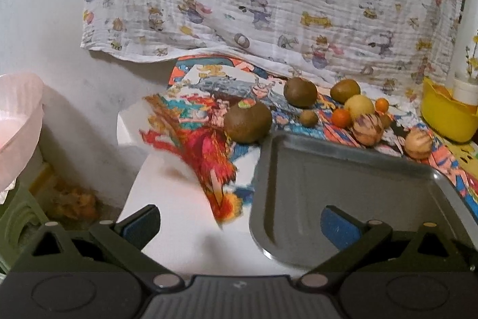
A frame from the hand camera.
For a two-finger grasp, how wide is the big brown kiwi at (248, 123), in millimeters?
58 mm.
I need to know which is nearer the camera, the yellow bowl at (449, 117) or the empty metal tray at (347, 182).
The empty metal tray.
